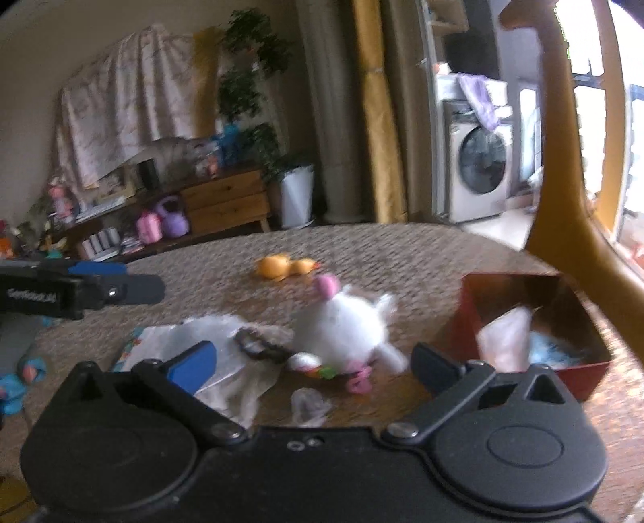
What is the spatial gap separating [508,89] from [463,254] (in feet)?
6.32

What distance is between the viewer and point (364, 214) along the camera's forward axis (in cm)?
186.5

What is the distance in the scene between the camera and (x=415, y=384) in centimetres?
30.8

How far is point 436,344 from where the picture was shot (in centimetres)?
35.4

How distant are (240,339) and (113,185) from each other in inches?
78.36

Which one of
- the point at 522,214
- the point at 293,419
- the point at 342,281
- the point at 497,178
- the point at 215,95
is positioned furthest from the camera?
the point at 522,214

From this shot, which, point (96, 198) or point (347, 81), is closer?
point (347, 81)

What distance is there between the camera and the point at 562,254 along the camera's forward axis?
0.60 meters

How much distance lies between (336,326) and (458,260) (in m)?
0.33

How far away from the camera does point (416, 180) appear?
161.0cm

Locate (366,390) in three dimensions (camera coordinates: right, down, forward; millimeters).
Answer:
(54, 127, 307)

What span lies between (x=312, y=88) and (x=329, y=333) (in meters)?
1.71

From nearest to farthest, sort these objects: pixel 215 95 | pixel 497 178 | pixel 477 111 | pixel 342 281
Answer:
pixel 342 281, pixel 477 111, pixel 215 95, pixel 497 178

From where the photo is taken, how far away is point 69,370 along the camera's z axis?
14.71 inches

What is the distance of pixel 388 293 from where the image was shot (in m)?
0.46

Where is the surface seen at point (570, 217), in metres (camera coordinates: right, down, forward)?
(0.667, -0.149, 0.562)

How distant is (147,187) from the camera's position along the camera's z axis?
1.73 meters

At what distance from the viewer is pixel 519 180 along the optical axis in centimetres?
189.9

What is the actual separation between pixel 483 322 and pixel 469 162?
1639mm

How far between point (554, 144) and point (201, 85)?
1858 millimetres

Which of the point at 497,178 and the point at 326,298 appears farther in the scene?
the point at 497,178

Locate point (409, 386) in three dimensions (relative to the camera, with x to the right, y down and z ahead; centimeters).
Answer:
(10.3, 12.5, 30.7)
